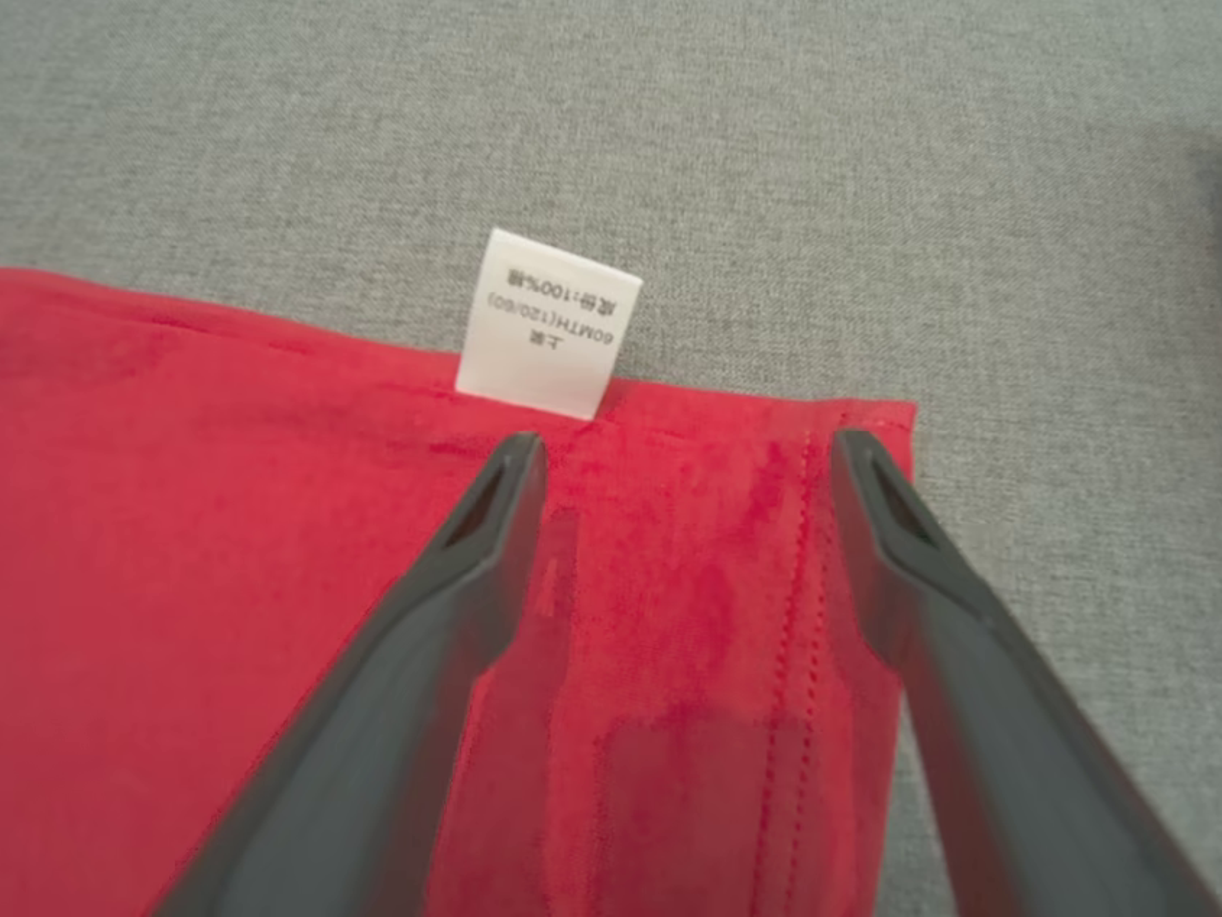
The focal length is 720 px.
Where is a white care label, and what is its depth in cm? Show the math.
Position in the image: (554, 300)
Endpoints: (471, 307), (617, 355)
Size in pixels = √((617 - 471)² + (355 - 307)²) = 154 px
Real size ≈ 2.6 cm
Depth = focal length × real size / size in pixels = 720 × 2.6 / 154 = 12.2 cm
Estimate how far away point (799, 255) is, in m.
0.162
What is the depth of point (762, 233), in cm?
16.4
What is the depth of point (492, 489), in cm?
9.4
